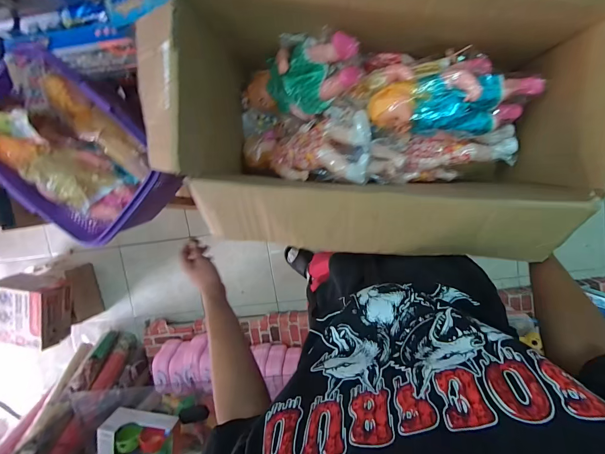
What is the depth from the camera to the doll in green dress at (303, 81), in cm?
64.8
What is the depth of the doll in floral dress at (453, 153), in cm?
68.8
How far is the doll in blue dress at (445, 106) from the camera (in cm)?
59.6
